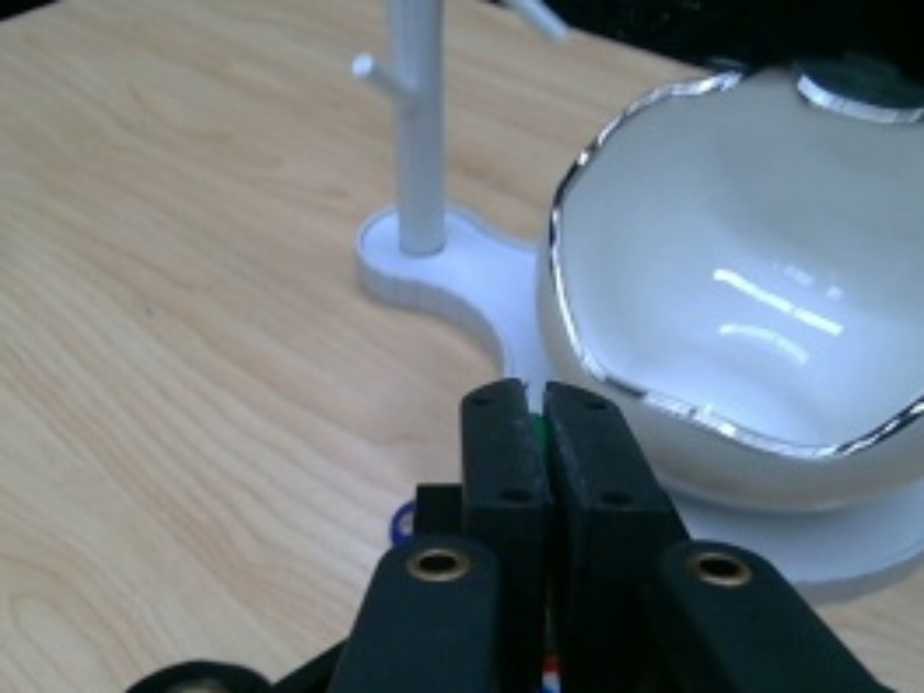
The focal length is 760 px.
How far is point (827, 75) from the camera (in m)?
0.211
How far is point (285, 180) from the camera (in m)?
0.392
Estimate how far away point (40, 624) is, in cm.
23.0
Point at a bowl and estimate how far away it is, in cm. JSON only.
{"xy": [799, 253], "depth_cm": 25.9}
